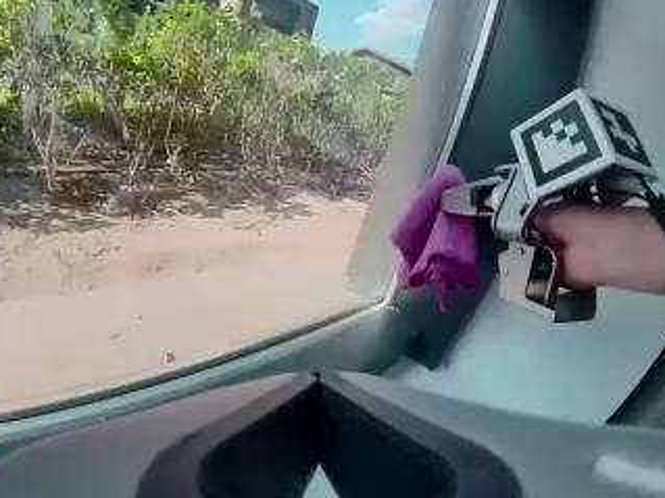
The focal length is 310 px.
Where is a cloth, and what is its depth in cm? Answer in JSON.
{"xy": [436, 242], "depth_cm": 32.2}
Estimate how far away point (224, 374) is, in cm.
28.1
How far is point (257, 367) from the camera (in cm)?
30.2
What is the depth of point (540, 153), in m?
0.198
